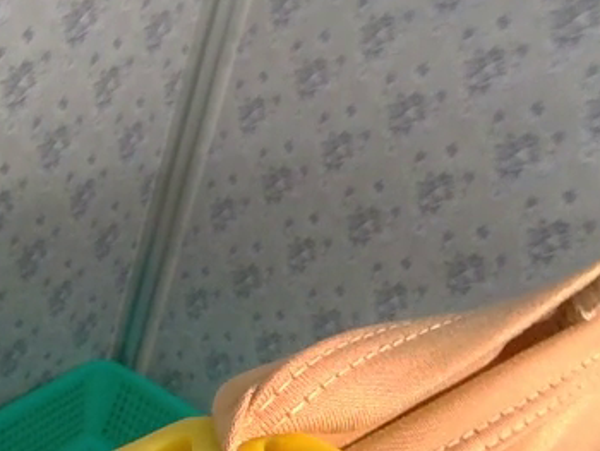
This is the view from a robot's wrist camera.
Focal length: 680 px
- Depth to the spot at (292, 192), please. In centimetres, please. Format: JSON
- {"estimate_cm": 78.4}
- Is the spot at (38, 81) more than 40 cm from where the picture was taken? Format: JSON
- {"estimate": true}
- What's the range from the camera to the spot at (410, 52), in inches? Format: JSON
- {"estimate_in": 27.3}
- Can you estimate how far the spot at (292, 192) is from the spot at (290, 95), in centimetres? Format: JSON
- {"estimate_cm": 11.2}
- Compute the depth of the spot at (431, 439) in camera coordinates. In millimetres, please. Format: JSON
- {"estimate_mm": 112}
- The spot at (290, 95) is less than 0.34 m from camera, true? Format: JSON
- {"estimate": false}
